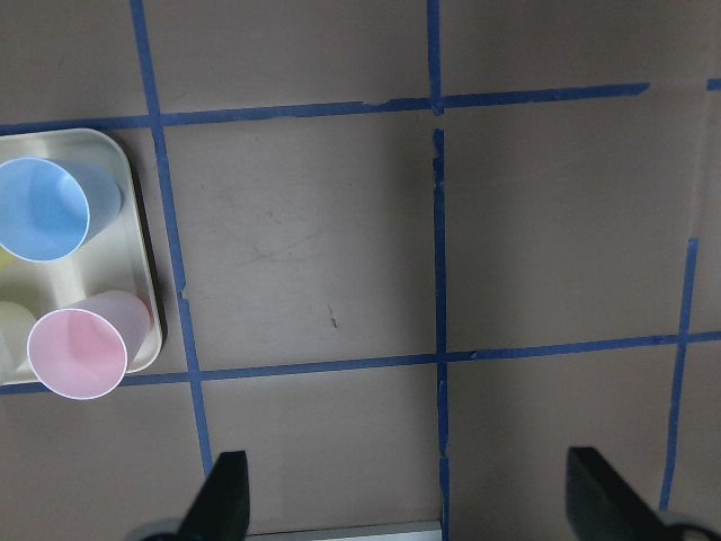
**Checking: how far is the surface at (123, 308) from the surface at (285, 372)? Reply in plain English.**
Around 15.9 cm.

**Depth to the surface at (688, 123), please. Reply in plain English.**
The depth is 46.0 cm.

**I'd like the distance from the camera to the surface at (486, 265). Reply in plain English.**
Its depth is about 48.8 cm.

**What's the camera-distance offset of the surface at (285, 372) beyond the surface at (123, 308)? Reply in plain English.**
Around 7.1 cm deeper.

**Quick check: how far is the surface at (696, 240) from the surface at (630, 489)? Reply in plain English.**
45.6 cm

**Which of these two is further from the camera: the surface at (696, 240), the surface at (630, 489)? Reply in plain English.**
The surface at (696, 240), it's more distant.

